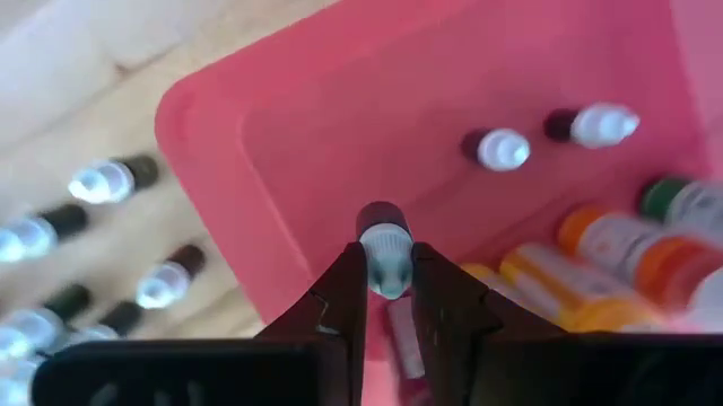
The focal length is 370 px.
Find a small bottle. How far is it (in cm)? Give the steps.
Location: (31, 236)
Endpoints: (36, 214), (48, 252)
Size in pixels = √((48 - 36)² + (252 - 214)²) = 40 px
Actual size ≈ 1.8 cm
Distance from the camera = focal length · actual size / size in pixels = 370 · 1.8 / 40 = 16.6 cm
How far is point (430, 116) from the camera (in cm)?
19.4
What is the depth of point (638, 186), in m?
0.209
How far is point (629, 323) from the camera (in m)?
0.132
